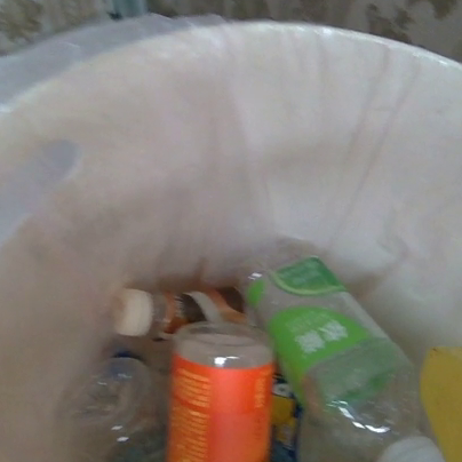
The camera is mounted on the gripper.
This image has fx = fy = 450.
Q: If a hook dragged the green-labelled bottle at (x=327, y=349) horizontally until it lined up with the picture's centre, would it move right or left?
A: left
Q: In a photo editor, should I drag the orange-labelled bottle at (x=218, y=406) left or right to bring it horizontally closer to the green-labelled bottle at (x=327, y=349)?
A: right
